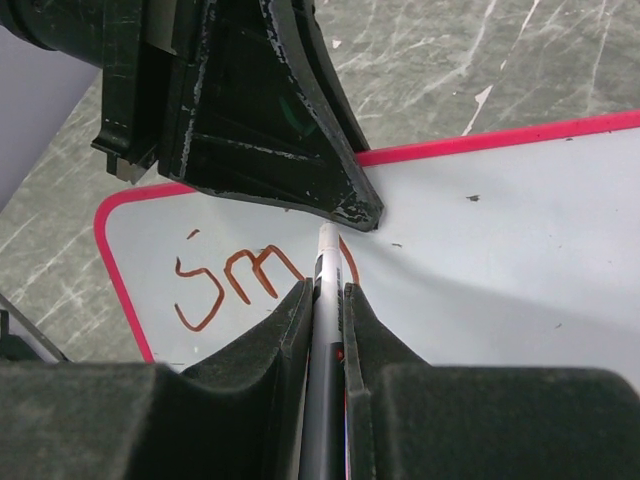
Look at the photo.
point-to-point distance the surface at (426, 32)–the surface at (289, 249):
34.5 centimeters
point-to-point distance the surface at (187, 275)–the surface at (629, 44):
40.6 centimeters
point-to-point distance the surface at (241, 106)–the surface at (229, 379):
10.6 centimeters
farther item, the surface at (229, 379) vs the surface at (629, 44):
the surface at (629, 44)
the surface at (187, 275) z-depth:
22.1 centimeters
depth reading for the surface at (228, 191):
16.8 centimeters
nearer item, the surface at (426, 32) vs the surface at (289, 249):
the surface at (289, 249)
